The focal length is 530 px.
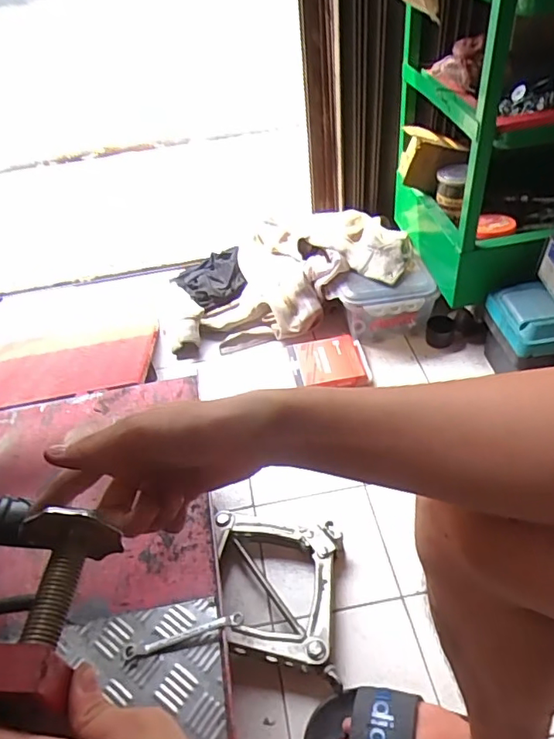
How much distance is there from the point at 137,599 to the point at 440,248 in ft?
2.98

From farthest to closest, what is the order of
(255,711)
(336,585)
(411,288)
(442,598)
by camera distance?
(411,288) > (336,585) > (255,711) > (442,598)

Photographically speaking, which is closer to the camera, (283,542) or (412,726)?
(412,726)

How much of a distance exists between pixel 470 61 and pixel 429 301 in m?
0.44

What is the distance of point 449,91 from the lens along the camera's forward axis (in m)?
0.91

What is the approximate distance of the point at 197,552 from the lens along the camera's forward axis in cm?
66.7

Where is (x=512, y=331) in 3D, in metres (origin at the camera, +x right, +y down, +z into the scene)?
(0.413, -0.067, 0.922)

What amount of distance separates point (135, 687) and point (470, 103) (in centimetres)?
96.7

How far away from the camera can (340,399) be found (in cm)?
31.4

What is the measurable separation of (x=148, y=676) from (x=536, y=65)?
1135 millimetres

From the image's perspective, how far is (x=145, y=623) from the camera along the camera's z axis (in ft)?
1.99

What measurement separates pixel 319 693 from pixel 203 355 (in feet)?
2.26

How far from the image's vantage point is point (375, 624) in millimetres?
751

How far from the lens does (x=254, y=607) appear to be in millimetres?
779

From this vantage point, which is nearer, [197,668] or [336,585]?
[197,668]

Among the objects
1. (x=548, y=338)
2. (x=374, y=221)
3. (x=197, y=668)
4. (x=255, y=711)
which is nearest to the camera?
(x=197, y=668)

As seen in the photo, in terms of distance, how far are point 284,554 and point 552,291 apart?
64.6 cm

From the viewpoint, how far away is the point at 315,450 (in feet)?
1.03

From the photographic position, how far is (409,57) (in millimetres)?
1000

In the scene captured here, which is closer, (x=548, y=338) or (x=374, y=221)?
(x=548, y=338)

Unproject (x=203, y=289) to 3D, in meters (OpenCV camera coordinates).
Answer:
(-0.172, -0.188, 1.235)

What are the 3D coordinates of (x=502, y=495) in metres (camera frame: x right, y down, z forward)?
(0.123, 0.068, 0.286)

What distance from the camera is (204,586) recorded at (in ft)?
2.08
